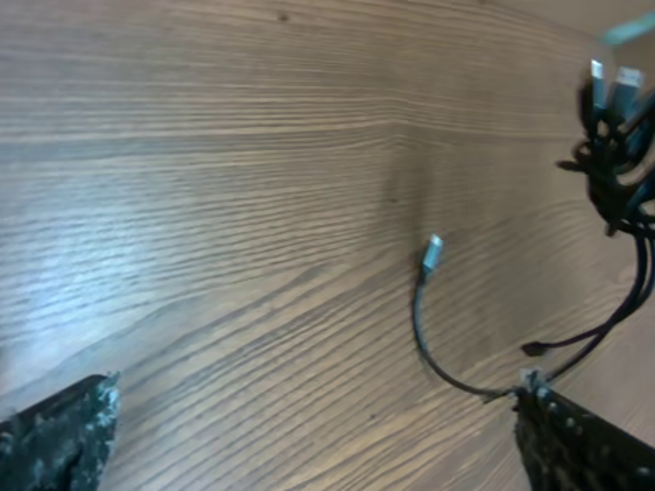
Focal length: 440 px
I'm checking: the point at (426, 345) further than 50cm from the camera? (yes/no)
no
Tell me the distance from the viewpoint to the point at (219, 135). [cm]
From the lens, the point at (219, 135) is about 27.2cm away.
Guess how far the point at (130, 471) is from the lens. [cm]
Relative to the camera, the point at (130, 471) sits at a depth of 21.2cm.
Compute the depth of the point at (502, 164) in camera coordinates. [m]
The camera sees the point at (502, 164) at a depth of 0.480m.
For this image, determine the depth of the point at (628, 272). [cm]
The estimated depth of the point at (628, 272) from the camera is 65.5cm.
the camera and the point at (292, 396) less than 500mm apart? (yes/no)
yes
